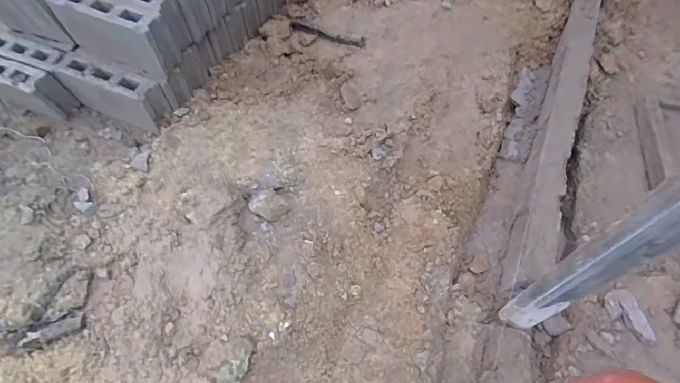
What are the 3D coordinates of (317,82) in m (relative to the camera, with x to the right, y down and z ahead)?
(-0.097, -0.459, 1.746)

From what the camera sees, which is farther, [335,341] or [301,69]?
[301,69]

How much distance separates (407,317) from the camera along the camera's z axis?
129.2cm

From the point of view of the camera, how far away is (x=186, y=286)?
4.000 ft

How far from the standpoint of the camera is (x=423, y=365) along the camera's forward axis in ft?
4.04

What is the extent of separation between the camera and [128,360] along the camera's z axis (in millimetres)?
1125

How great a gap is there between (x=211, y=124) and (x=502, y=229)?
3.963ft

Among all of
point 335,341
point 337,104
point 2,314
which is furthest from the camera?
point 337,104

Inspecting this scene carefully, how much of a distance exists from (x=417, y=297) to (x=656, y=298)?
30.06 inches

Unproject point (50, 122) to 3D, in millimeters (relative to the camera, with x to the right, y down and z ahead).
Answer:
(-1246, -299, 1786)

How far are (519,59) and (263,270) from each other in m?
1.63

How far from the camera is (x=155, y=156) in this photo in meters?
1.58

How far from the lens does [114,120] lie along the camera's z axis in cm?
175.0

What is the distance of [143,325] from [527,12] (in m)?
2.24

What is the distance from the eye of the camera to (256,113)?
1.67m

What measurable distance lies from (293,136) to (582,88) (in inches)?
49.25

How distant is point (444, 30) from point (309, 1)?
0.72m

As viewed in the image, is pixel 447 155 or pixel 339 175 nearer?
pixel 339 175

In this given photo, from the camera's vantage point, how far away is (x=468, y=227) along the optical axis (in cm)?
150.8

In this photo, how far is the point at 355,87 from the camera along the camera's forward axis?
5.757ft

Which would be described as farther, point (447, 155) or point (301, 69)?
point (301, 69)

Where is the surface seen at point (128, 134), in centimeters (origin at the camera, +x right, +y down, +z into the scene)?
(-87.2, -23.3, 170.8)

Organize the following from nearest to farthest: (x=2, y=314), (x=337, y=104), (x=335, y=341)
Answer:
(x=335, y=341), (x=2, y=314), (x=337, y=104)
